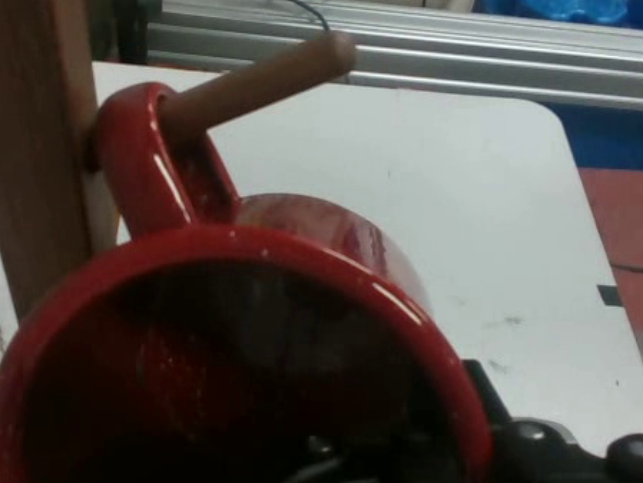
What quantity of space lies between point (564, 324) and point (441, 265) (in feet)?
0.28

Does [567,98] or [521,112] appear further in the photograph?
[567,98]

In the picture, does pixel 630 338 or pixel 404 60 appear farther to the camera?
pixel 404 60

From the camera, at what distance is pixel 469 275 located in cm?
56.8

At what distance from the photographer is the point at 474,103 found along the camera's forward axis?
0.71m

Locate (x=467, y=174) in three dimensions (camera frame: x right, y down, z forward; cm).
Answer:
(10.7, -5.0, 64.2)

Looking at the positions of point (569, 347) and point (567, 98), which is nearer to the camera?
point (569, 347)

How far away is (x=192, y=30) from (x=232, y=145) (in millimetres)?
241

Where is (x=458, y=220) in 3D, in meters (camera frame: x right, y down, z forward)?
(0.096, -0.015, 0.606)

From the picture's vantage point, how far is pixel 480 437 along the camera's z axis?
0.14 meters

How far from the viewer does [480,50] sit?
0.85m

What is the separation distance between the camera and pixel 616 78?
0.88 m

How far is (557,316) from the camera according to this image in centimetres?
55.2

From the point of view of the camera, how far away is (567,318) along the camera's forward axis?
0.55 m

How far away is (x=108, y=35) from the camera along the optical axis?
75.8 cm

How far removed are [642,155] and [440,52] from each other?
0.35 metres

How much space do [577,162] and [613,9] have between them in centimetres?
18.4

